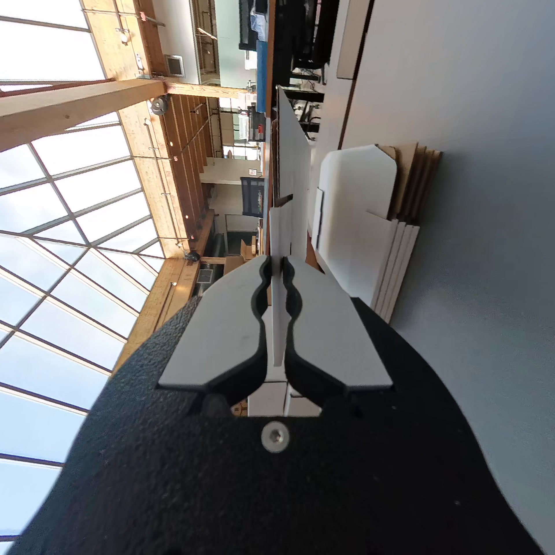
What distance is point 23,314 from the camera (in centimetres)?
420.2

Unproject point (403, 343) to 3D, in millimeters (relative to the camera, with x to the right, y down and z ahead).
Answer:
(40, 21, 75)

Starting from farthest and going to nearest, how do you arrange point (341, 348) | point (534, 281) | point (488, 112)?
point (488, 112) → point (534, 281) → point (341, 348)

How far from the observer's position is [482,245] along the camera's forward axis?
13.1cm

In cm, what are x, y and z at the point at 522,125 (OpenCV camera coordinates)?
(11.7, -7.3, 11.2)

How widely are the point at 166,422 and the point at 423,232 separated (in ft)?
0.644

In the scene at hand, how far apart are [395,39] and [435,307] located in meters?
0.249

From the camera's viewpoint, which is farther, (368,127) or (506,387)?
(368,127)

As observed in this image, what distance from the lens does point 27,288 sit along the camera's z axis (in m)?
4.393

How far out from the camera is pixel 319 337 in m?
0.076

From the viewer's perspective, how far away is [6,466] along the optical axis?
3464 mm

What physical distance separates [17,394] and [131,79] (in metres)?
6.118

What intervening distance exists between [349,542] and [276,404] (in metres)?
0.340

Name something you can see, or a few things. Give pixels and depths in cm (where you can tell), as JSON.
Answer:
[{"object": "grey table", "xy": [480, 330], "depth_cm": 13.1}, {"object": "white box", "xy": [292, 156]}]

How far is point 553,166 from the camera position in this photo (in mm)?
100

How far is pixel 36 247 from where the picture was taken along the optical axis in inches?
190.89

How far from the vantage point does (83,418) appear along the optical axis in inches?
181.35

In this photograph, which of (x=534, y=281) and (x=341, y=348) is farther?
(x=534, y=281)
